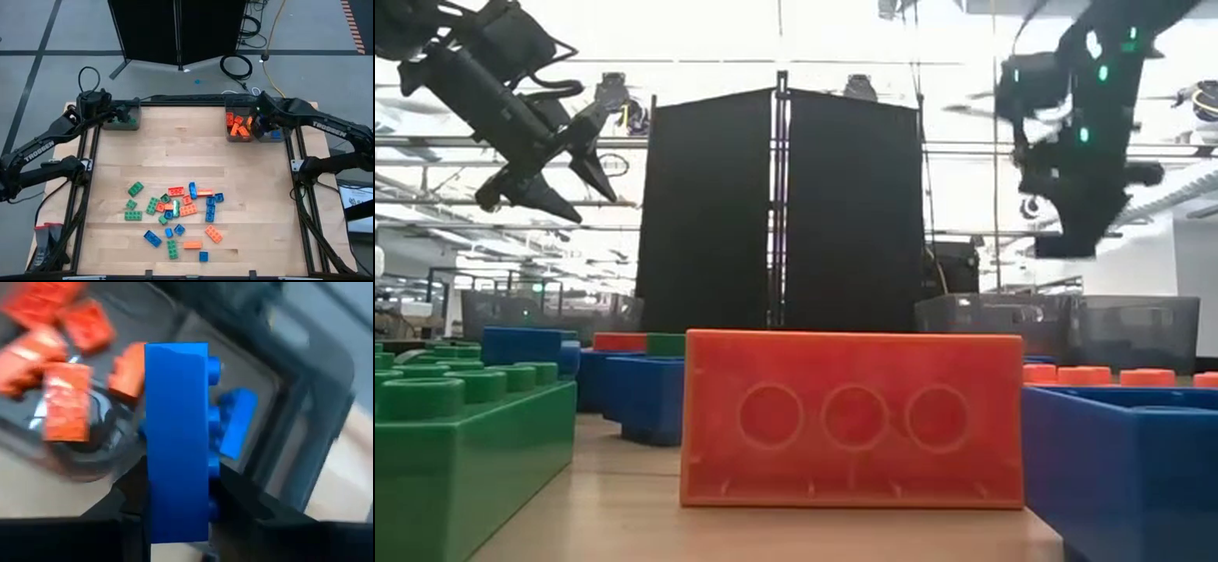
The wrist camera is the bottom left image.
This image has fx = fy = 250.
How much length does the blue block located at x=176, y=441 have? 0.063 m end to end.
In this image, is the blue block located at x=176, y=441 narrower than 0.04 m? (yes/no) yes
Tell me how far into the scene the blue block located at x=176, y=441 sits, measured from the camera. Estimated at 0.081 m.
